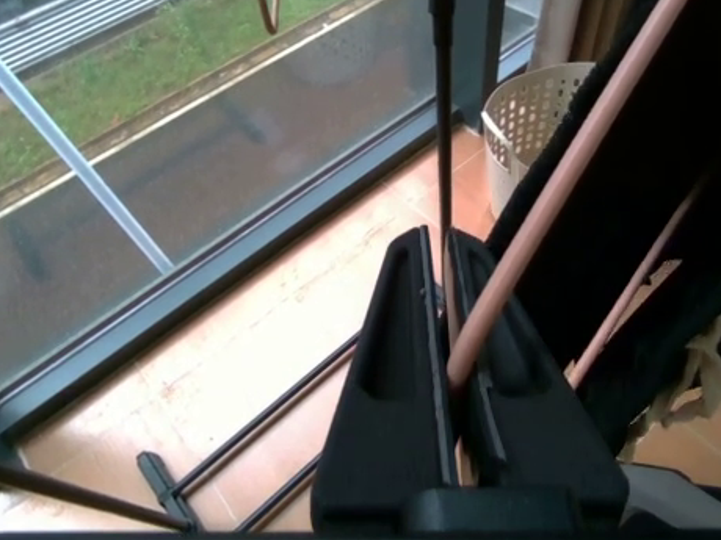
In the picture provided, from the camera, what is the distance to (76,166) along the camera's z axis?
1.02 m

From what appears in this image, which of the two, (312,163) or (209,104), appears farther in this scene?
(312,163)

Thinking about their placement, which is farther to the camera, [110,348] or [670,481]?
[110,348]

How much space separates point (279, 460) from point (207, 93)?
31.69 inches

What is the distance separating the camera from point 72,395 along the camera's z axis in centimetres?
127.8

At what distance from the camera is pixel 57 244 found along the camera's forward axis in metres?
1.11

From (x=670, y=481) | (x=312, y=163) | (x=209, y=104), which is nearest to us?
(x=670, y=481)

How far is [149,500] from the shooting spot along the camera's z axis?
1122 mm

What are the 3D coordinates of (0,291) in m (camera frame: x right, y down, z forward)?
(-0.728, 0.045, 1.094)

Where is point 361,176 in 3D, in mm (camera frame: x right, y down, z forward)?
(5, -275, 1505)

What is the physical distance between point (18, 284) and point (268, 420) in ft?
1.94

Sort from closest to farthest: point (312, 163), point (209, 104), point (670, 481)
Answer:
point (670, 481), point (209, 104), point (312, 163)

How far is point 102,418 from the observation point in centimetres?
125.5

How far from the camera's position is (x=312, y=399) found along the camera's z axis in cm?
119.5

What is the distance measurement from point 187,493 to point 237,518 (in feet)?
0.42

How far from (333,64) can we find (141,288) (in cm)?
74.2

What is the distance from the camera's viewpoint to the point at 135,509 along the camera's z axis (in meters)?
0.89

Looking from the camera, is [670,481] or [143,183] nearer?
[670,481]

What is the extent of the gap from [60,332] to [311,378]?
59.6cm

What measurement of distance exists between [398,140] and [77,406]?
44.11 inches

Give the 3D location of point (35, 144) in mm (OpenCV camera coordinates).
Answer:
(-567, -220, 938)

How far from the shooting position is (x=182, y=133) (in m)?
1.14

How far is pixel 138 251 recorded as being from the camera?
1.26 m
